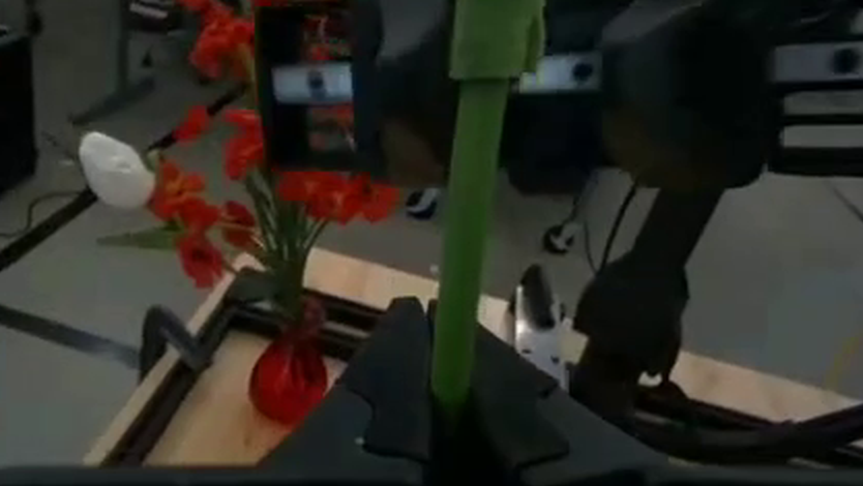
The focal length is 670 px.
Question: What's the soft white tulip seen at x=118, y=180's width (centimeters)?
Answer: 4.1 cm.

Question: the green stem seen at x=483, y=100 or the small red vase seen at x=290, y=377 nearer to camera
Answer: The green stem.

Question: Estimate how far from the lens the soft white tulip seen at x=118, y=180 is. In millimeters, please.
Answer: 361 mm.

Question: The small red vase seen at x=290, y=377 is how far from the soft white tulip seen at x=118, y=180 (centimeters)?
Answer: 26.1 cm.

